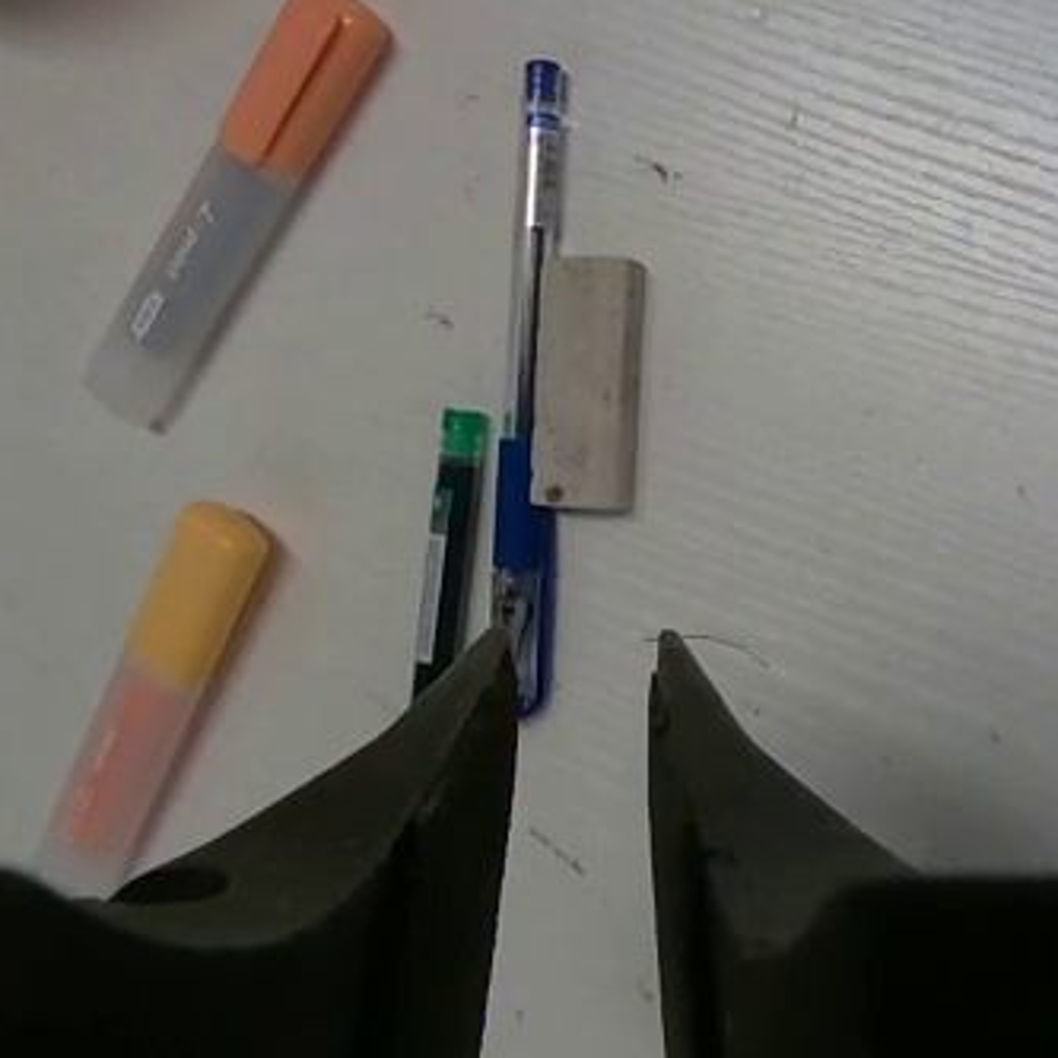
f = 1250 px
The white eraser at 592,297 is roughly 22 mm across.
From the viewpoint of this photo, the green pen at 465,430 is 286 mm away.
The longest side of the white eraser at 592,297 is approximately 54 mm.
The distance of the green pen at 465,430 from the blue pen at 522,532 is about 28 mm.
